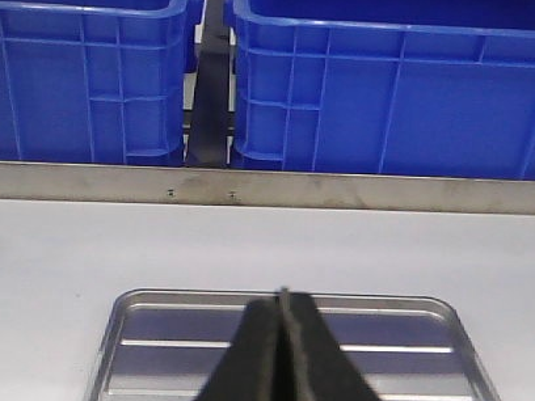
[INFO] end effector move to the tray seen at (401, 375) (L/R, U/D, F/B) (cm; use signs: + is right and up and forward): +7.8, -19.0, +23.4
